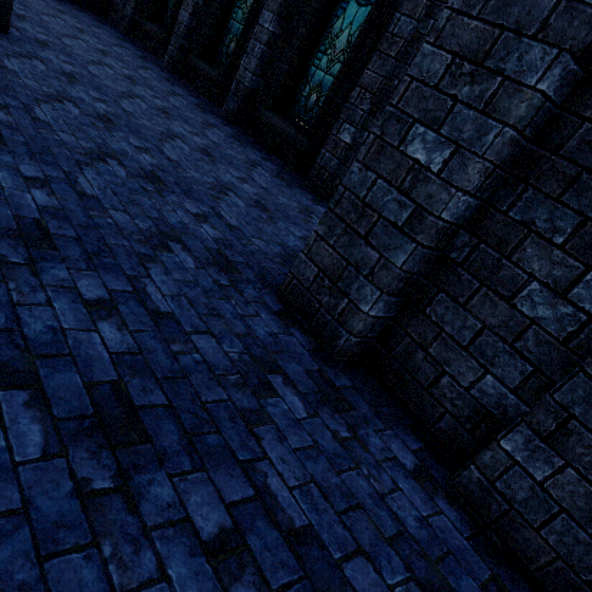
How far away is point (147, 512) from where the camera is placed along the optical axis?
1.58 metres

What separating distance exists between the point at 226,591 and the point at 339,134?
284 inches

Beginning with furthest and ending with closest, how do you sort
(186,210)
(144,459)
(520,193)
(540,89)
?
(186,210) → (520,193) → (540,89) → (144,459)

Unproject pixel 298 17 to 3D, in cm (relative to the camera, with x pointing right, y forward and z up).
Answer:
(-6, 894, 483)

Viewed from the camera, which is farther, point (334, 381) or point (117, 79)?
point (117, 79)

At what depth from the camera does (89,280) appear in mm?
2628

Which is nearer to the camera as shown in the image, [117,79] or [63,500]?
[63,500]

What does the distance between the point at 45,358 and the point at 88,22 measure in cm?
1250

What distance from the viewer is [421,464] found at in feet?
9.32

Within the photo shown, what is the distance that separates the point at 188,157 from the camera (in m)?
6.00

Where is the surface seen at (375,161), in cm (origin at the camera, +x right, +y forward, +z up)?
(50, 332, 87)

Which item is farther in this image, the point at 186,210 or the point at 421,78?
the point at 186,210

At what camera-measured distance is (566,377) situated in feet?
8.15

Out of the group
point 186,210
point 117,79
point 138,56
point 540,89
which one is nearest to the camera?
point 540,89

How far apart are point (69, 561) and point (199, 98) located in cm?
1039

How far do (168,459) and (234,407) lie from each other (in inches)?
22.5

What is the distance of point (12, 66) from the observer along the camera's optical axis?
5409 mm

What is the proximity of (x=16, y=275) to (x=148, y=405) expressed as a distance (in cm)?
106

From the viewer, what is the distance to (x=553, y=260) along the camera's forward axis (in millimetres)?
2827

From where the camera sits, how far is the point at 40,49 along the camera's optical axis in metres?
6.83

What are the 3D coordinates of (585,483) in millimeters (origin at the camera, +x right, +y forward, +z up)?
(1382, 2340, -924)

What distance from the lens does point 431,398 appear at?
3.19 metres

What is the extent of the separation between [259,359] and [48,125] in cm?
335
